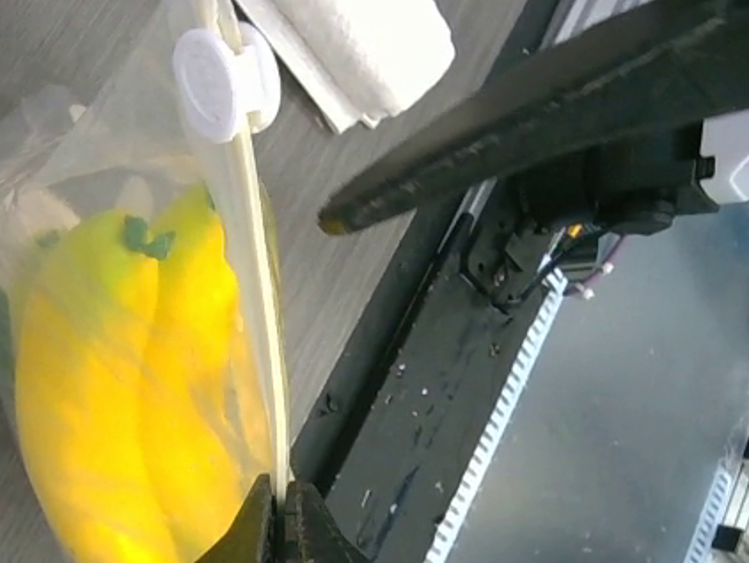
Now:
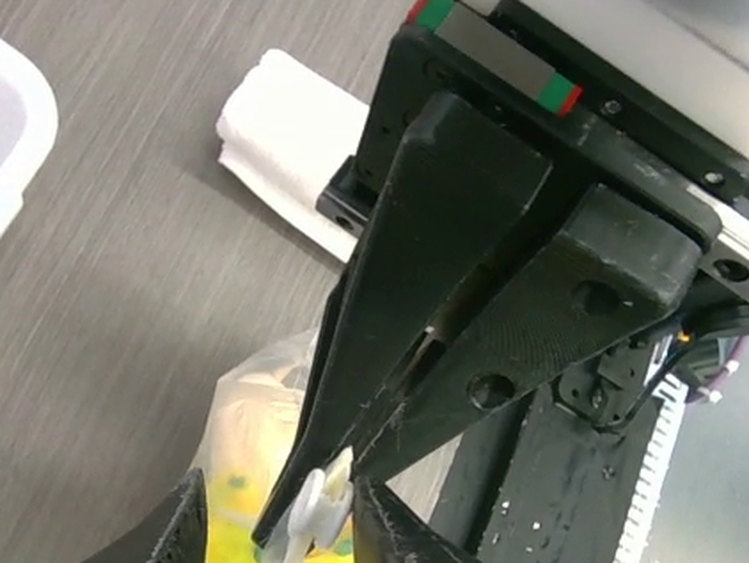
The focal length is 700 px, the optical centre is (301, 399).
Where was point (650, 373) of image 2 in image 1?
[543, 262]
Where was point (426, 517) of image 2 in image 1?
[329, 369]
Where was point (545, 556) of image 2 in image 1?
[428, 422]
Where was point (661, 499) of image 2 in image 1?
[528, 382]
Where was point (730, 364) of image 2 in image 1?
[605, 266]
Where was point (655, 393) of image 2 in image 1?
[544, 281]
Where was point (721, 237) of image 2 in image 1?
moved
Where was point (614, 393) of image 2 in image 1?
[514, 274]
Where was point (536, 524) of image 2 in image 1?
[425, 390]
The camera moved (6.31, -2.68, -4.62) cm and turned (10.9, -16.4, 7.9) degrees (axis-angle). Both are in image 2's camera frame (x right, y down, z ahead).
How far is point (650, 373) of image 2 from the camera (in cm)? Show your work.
In image 1: (543, 262)
Lens distortion: small
Corrected for the turn = (543, 262) rotated by (-10.9, 16.4, -7.9) degrees = (773, 336)
Disparity in x = 773 - 650 = 123 px
Pixels from centre = 773 - 301 = 472 px
Depth = (focal length × move right - pixels from centre × move ahead) / disparity = (700 × 6.31 - 472 × (-4.62)) / 123 = (4417 - (-2180.64)) / 123 = 6597.64 / 123 = 53.6 cm
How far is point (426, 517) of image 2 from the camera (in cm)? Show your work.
In image 1: (329, 369)
Lens distortion: small
Corrected for the turn = (329, 369) rotated by (-10.9, 16.4, -7.9) degrees = (544, 487)
Disparity in x = 544 - 426 = 118 px
Pixels from centre = 544 - 301 = 243 px
Depth = (focal length × move right - pixels from centre × move ahead) / disparity = (700 × 6.31 - 243 × (-4.62)) / 118 = (4417 - (-1122.66)) / 118 = 5539.66 / 118 = 46.9 cm
